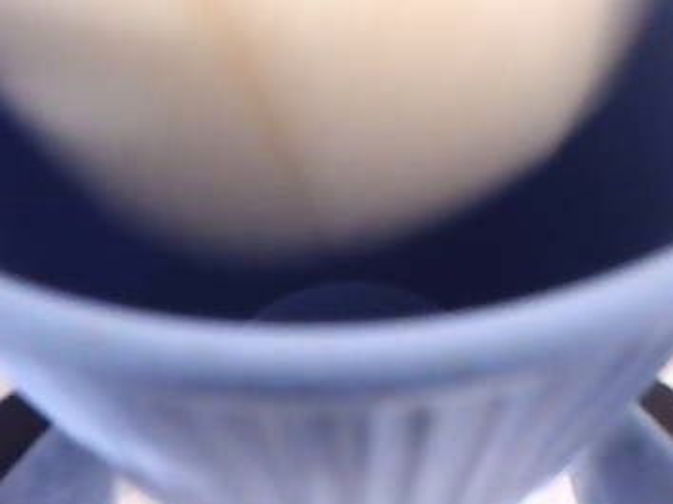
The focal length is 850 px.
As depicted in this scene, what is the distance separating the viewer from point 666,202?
0.103 metres

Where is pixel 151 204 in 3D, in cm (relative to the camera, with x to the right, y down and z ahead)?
(-2.8, -0.7, 13.1)

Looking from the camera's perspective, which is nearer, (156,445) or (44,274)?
(156,445)

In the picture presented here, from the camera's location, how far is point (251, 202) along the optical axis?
0.467 ft

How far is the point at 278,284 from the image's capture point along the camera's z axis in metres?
0.160

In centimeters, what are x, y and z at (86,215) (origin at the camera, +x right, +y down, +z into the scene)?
(-3.5, -0.5, 12.2)

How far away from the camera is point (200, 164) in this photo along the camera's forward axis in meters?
0.132

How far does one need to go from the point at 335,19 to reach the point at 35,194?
49 mm

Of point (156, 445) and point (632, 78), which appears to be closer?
point (156, 445)

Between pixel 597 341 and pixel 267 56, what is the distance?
83mm

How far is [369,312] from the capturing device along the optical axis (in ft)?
0.539

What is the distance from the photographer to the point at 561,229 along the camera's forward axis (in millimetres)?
132

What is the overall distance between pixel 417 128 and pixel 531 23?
0.080 ft

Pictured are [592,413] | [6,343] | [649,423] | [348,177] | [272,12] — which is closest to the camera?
[6,343]

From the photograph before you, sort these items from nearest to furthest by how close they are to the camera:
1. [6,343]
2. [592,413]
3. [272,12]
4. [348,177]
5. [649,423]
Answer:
[6,343] → [592,413] → [649,423] → [272,12] → [348,177]

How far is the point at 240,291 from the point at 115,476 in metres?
0.048

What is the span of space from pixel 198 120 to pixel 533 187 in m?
0.054

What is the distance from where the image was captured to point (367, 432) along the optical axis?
62 mm

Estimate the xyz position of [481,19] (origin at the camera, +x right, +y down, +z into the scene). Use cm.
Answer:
(2.2, -3.5, 12.5)

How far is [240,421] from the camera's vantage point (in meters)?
0.061

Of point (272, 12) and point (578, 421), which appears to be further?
point (272, 12)

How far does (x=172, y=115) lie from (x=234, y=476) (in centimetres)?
6.5

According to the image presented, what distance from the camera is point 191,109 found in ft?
0.412
